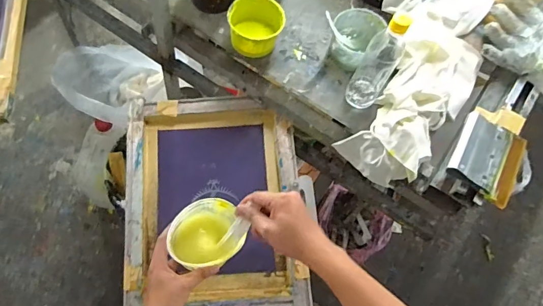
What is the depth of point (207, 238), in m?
0.619
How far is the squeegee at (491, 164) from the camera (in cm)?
74.7
